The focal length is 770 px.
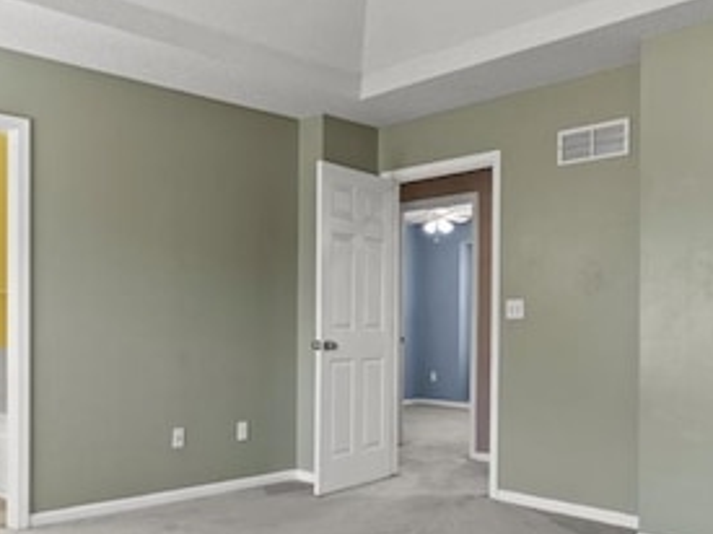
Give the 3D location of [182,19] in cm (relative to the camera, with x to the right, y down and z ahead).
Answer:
(-93, -130, 413)

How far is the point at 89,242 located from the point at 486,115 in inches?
105

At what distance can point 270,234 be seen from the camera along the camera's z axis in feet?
17.7

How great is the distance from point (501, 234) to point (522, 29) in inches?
51.7

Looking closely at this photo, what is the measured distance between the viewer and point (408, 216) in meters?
10.8

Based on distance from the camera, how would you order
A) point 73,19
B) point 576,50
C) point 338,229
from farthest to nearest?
1. point 338,229
2. point 576,50
3. point 73,19

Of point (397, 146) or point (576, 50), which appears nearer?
point (576, 50)

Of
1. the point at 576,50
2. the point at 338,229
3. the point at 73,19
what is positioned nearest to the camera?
the point at 73,19

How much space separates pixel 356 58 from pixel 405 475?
9.65 ft

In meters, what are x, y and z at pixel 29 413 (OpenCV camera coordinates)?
(-1.77, 0.79, 3.96)

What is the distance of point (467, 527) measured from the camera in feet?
14.0

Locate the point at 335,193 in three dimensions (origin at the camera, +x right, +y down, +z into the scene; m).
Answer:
(-0.16, -0.48, 5.18)

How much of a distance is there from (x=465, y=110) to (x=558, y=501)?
8.51 ft

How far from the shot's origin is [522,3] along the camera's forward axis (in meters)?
4.24

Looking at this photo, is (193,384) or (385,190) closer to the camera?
(193,384)

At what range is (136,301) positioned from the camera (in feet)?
14.9

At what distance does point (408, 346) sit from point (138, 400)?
7347 millimetres

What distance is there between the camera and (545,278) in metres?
4.93

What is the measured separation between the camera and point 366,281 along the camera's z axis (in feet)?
17.8

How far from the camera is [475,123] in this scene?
5.34 m

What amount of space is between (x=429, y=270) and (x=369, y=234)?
248 inches

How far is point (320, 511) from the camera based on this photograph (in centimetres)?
449
